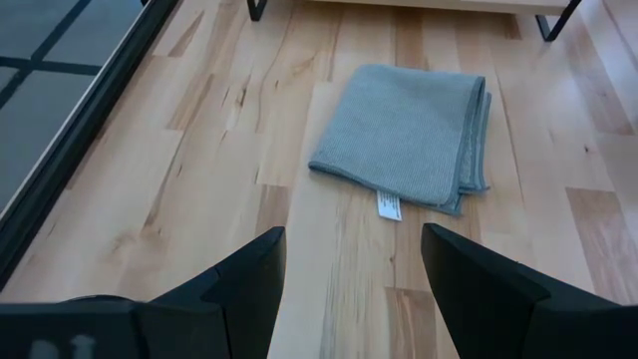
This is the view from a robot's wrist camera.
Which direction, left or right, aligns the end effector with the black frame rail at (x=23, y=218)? left
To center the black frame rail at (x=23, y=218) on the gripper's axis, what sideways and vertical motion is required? 28.1 centimetres left and 7.4 centimetres down
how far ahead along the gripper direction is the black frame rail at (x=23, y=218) 16.3 centimetres
